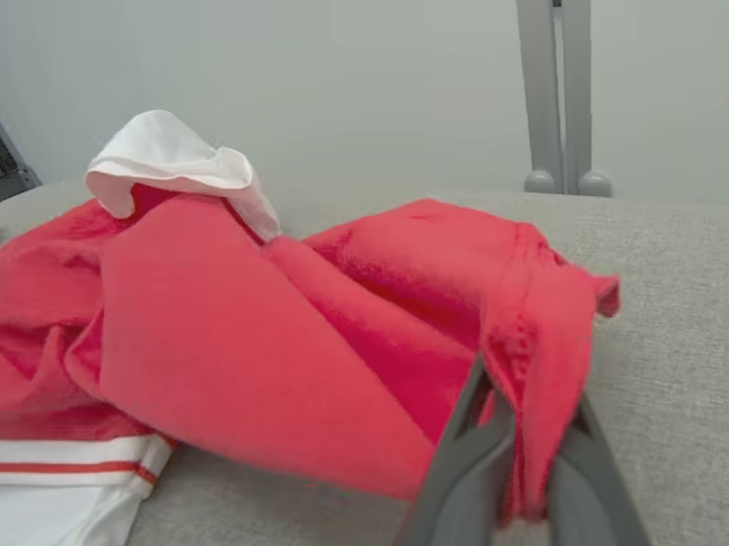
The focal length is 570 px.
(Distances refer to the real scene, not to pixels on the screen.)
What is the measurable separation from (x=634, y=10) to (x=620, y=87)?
76mm

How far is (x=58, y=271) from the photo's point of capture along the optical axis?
0.246 meters

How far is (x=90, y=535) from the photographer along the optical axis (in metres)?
0.213

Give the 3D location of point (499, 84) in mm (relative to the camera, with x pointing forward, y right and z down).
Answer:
(652, 155, -217)

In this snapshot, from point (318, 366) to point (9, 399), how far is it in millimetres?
142

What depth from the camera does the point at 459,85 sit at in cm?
68.0

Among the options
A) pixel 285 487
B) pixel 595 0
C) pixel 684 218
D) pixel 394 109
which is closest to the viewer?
pixel 285 487

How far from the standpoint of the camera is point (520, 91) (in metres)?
0.643

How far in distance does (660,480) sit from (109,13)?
944mm

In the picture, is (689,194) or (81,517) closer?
(81,517)

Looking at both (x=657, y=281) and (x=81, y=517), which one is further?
(x=657, y=281)

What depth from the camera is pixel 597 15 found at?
0.554 metres

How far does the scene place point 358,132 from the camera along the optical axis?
79.3 cm

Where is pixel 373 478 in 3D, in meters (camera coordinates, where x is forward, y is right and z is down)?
(0.140, 0.002, 0.050)

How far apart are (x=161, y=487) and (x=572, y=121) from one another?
56.5 centimetres

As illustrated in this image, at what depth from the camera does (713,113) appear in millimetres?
536

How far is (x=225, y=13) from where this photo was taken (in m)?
0.793

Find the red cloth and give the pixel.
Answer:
(525, 354)
